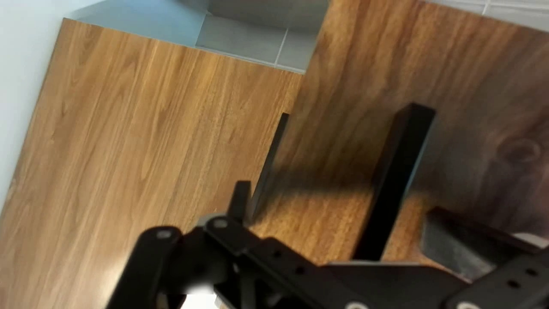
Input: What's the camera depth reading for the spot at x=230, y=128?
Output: 39.5 centimetres
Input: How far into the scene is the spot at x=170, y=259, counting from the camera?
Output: 9.5 centimetres
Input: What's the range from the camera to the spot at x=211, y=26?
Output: 88.9 centimetres
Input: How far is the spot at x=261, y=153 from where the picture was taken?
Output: 37.2 centimetres
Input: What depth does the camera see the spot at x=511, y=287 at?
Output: 7.8 centimetres
